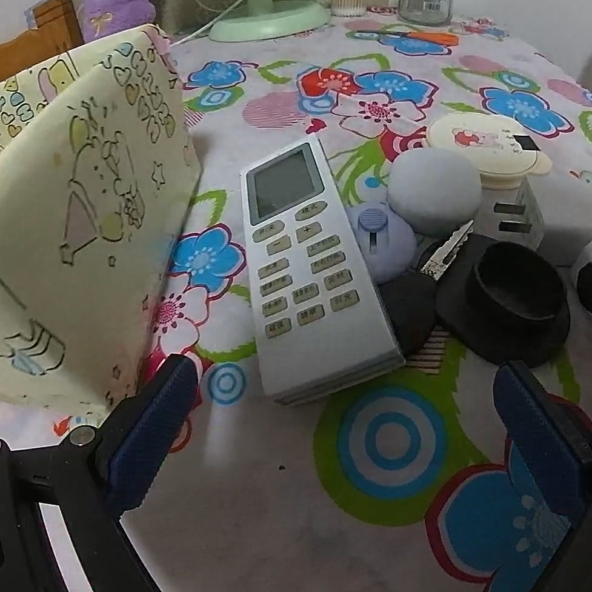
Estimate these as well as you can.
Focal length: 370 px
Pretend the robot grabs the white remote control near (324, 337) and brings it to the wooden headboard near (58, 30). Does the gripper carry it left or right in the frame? left
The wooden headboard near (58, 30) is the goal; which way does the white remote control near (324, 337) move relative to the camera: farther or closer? farther
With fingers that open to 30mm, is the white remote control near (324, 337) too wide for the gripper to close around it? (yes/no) Yes.
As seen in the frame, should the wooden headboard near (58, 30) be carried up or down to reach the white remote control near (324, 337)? down
